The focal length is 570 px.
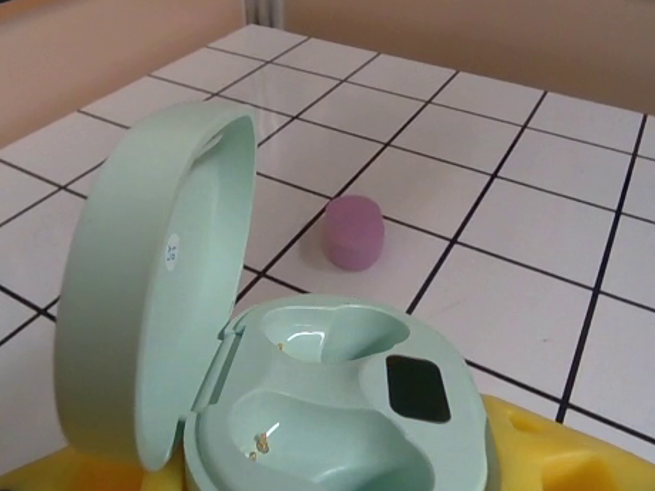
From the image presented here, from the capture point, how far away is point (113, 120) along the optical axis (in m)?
0.545

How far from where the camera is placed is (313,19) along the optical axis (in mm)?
766

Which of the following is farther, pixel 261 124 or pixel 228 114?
pixel 261 124

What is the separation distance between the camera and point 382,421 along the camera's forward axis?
0.073 meters

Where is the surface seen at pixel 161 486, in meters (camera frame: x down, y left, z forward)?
(0.027, 0.019, 0.064)

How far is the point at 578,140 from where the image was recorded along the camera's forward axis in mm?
526

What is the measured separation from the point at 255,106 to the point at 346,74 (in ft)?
0.405

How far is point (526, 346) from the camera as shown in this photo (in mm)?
339

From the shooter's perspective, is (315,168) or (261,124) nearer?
(315,168)

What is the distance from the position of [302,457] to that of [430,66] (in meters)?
0.640

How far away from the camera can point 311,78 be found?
623 millimetres

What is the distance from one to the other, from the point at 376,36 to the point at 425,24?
6.9 cm

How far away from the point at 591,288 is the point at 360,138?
0.242 meters

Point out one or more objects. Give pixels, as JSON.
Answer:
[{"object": "lid", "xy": [155, 296]}]

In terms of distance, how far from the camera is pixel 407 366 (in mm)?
86

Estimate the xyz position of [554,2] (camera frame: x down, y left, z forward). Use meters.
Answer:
(-0.269, -0.251, 0.612)

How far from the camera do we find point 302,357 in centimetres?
9.9

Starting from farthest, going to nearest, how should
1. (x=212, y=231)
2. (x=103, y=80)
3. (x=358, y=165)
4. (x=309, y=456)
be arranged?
(x=103, y=80) > (x=358, y=165) > (x=212, y=231) > (x=309, y=456)
